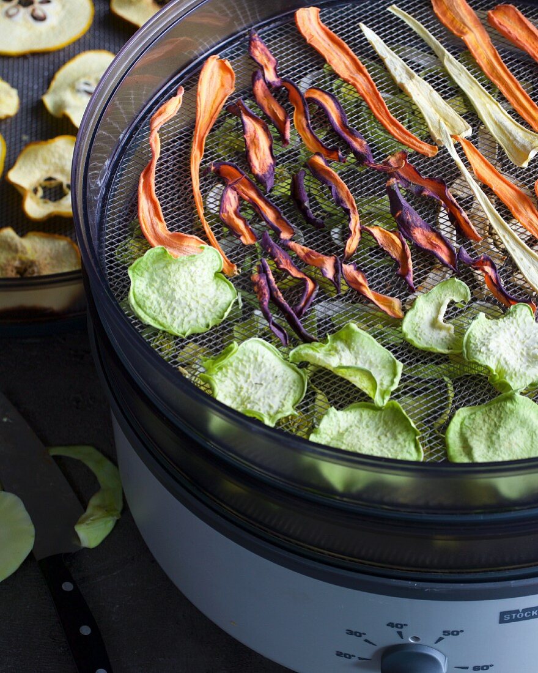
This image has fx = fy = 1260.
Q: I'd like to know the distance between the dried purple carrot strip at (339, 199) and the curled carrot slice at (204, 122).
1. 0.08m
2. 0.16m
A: 1
